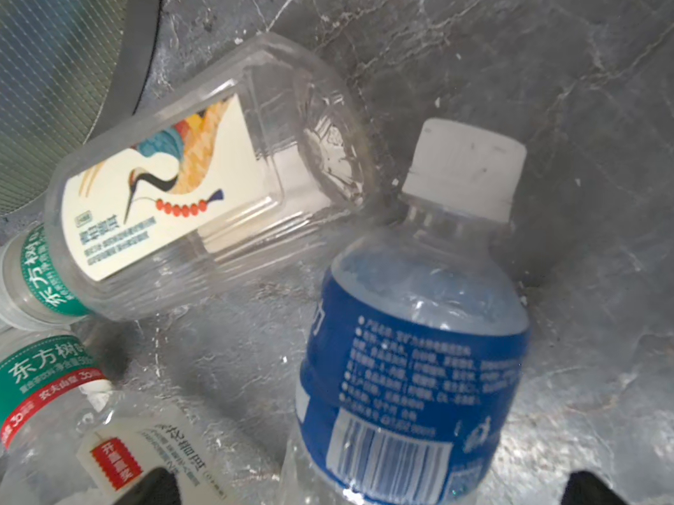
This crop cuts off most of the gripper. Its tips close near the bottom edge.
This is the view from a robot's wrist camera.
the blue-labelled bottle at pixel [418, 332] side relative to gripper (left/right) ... right
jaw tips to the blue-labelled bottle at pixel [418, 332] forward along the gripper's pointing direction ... 18 millimetres
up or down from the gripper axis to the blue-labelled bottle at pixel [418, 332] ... up
